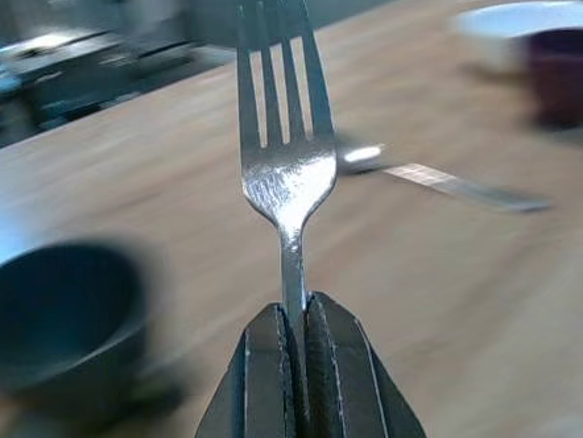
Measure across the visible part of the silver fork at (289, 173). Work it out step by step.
Actual span ≈ 2.3 cm
Edge pixels: (242, 176), (335, 171)
Span in pixels = √((335 − 242)² + (176 − 171)²) = 93 px
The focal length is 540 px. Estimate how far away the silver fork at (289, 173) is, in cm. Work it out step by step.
Depth = focal length × actual span / span in pixels = 540 × 2.3 / 93 = 13.4 cm
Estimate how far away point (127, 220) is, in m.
0.398
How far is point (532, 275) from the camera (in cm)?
28.9
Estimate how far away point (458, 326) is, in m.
0.265
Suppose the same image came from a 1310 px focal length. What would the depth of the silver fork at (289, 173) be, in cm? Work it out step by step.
Depth = focal length × actual span / span in pixels = 1310 × 2.3 / 93 = 32.4 cm
